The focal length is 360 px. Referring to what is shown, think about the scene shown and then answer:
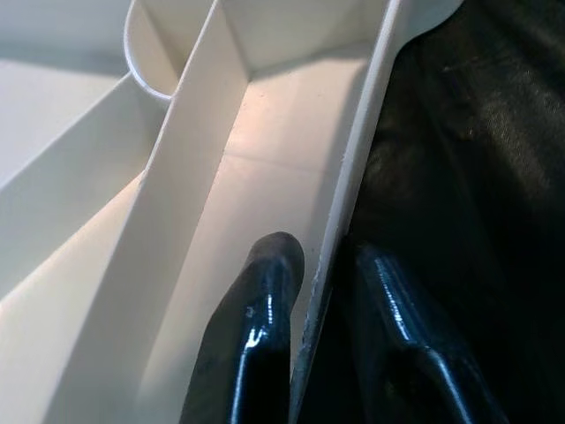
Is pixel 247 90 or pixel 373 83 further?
pixel 247 90

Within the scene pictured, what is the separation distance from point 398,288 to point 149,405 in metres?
0.097

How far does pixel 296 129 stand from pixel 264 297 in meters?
0.090

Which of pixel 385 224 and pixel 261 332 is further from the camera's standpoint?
pixel 385 224

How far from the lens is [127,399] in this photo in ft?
0.380

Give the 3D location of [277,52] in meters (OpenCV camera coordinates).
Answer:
(-0.004, -0.067, 0.153)

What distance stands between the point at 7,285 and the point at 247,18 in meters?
0.149

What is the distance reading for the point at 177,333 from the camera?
0.126m

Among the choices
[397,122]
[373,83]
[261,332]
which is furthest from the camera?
[397,122]

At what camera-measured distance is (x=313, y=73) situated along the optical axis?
15.0 cm

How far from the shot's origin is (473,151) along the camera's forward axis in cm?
10.7

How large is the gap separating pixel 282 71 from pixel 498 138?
3.56 inches

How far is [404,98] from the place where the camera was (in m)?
0.128

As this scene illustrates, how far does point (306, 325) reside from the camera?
85 millimetres

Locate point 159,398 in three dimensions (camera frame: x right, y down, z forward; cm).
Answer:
(-4.2, 6.2, 11.8)

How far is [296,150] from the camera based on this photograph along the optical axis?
5.46 inches

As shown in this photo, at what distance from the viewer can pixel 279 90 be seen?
152 mm

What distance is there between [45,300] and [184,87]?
107 millimetres

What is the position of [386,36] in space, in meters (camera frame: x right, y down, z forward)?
(0.026, -0.046, 0.095)

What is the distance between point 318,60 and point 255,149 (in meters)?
0.047

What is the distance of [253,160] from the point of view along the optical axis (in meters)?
0.142

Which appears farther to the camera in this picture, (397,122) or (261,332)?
(397,122)

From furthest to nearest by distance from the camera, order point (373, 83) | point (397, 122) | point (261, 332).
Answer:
point (397, 122)
point (373, 83)
point (261, 332)
